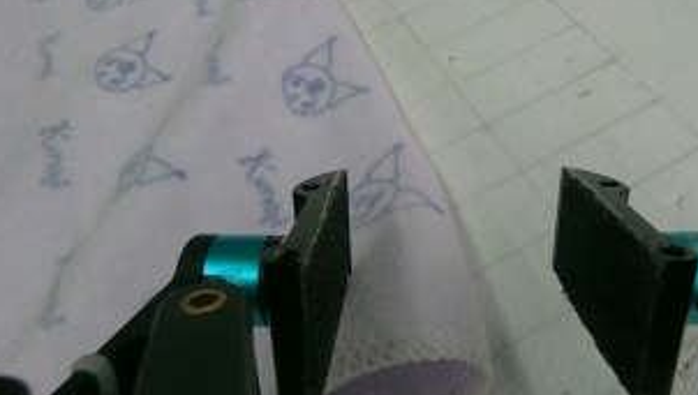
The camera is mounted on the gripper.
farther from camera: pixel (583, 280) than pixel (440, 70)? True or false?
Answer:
false
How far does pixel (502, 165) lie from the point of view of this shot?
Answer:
In camera coordinates, pixel (502, 165) has a depth of 0.138 m.
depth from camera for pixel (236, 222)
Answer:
In camera coordinates, pixel (236, 222) has a depth of 0.135 m.
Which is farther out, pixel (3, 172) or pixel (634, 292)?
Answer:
Between pixel (3, 172) and pixel (634, 292), the one lying at greater depth is pixel (3, 172).
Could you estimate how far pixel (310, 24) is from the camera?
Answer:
From where the picture was taken, pixel (310, 24) is about 0.174 m away.
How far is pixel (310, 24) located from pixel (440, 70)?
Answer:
The straight-line distance between pixel (310, 24) and pixel (440, 70) is 0.049 m.
